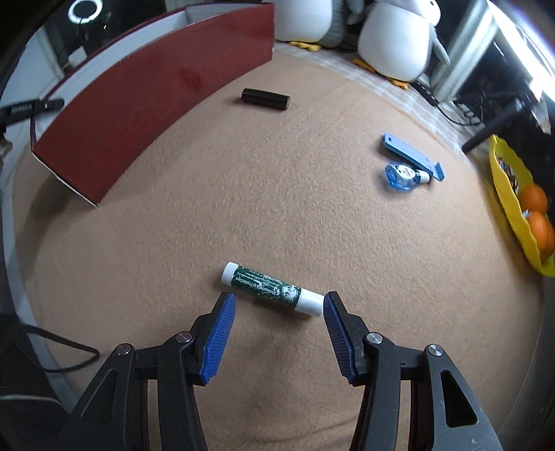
How far does the lip balm tube seen at (x=272, y=289) lie from the point of view of this shot (centimetres)?
Answer:
13.3 cm
How far does the tan felt mat seen at (x=295, y=208) lie from the point of view of this shot (centimetres)?
Answer:
16.7 cm
How far does the point at (x=211, y=130) lie from the point of view of this shot (centimetres)?
Answer:
18.8 cm
How far does the red box seen at (x=149, y=104) lie from the point of view of this shot (centimetres)?
Answer:
14.5 cm
How far does the point at (x=109, y=148) lie from the point of view of this shot (centimetres)?
Answer:
13.6 cm
How far does the point at (x=319, y=152) lie from the point of view of this shot (centimetres)?
Answer:
18.6 cm
